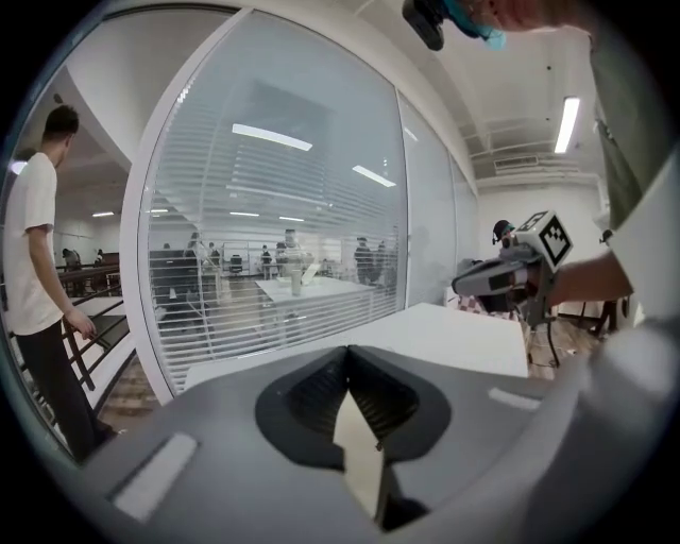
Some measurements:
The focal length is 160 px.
Guess how far pixel (359, 317) is from the lens. [centimetres] 68.8 centimeters
Guess how far pixel (435, 321) is from the lens. [centimetres] 68.7 centimeters
Guess how far pixel (358, 319) is from the lens. [centimetres] 68.6 centimeters
Guess how far pixel (325, 232) is from the lens. [centimetres] 57.2 centimeters
Guess how far pixel (336, 327) is from the lens. [centimetres] 61.2 centimeters
Guess how far pixel (437, 287) is from the lens. [centimetres] 120.3 centimeters
